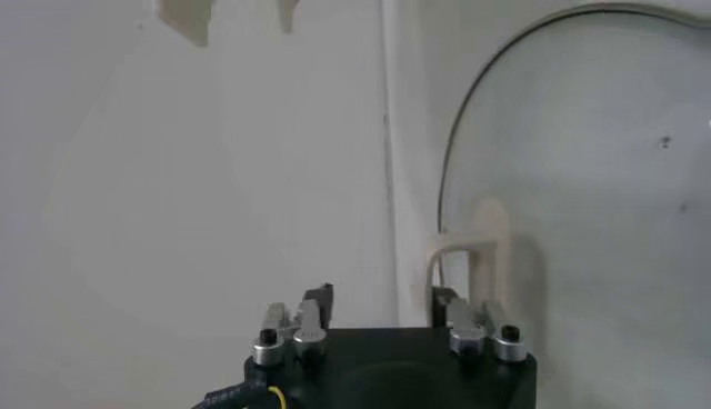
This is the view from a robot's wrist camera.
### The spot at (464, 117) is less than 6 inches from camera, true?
No.

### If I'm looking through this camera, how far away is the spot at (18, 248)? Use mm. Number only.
487

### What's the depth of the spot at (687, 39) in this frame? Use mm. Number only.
114

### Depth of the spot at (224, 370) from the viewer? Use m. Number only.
0.554

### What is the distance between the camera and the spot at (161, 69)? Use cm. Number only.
47.8

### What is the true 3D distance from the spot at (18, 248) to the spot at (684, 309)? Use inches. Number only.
26.6

